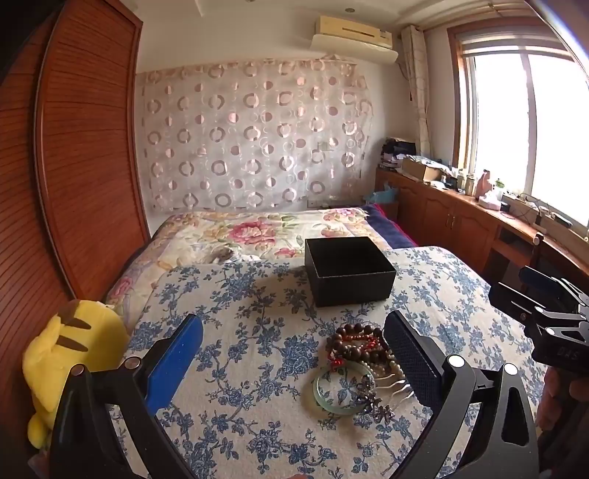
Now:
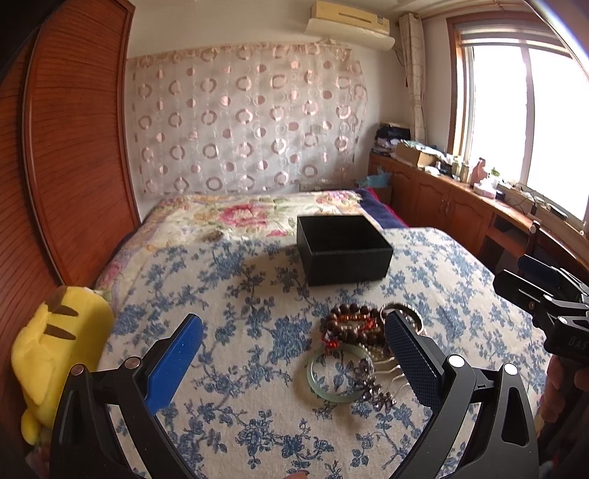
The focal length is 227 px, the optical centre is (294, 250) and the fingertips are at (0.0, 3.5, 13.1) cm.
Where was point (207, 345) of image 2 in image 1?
[221, 361]
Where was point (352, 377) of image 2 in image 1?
[354, 392]
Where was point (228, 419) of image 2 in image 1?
[240, 429]
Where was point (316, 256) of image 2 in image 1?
[323, 279]
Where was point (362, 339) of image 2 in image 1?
[365, 357]
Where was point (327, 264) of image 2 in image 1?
[333, 286]
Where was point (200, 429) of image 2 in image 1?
[213, 438]
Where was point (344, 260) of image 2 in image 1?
[349, 282]
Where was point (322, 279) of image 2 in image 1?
[329, 300]
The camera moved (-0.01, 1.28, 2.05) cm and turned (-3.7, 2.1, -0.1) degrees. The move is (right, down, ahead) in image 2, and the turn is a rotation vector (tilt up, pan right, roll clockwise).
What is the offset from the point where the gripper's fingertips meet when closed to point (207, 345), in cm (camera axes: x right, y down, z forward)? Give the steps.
In image 1: (221, 361)
Lens distortion: too large to triangulate
Estimated depth ≈ 23.3 cm
Right of the camera ≈ -10.1 cm
Down from the camera ≈ 10.9 cm
From the fingertips = (right, down, depth) - fingertips = (-10.1, 10.9, 23.3) - (0.0, 3.5, 13.1) = (-10.1, 7.4, 10.2) cm
Between the fingers? no
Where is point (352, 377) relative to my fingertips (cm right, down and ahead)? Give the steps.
In image 1: (354, 392)
Lens distortion: too large to triangulate
Estimated depth ≈ 20.4 cm
Right of the camera ≈ 6.0 cm
Down from the camera ≈ 13.2 cm
From the fingertips = (right, down, depth) - fingertips = (6.0, 13.2, 20.4) - (0.0, 3.5, 13.1) = (6.0, 9.7, 7.3) cm
Between the fingers? no
